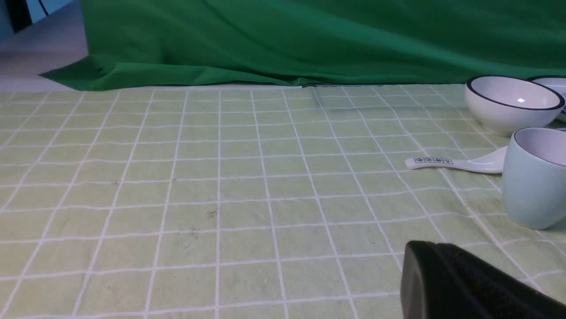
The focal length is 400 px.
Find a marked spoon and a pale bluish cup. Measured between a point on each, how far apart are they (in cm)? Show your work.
Marked spoon: pixel (455, 163), depth ≈ 43.9 cm
Pale bluish cup: pixel (535, 177), depth ≈ 33.2 cm
Offset in the image plane ≈ 2.3 cm
Depth offset = 43.9 - 33.2 = 10.7 cm
Straight-line distance = √(offset in the image plane² + depth offset²) = √(2.3² + 10.7²) = 10.9 cm
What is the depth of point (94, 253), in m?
0.316
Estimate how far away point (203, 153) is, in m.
0.450
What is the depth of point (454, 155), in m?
0.466
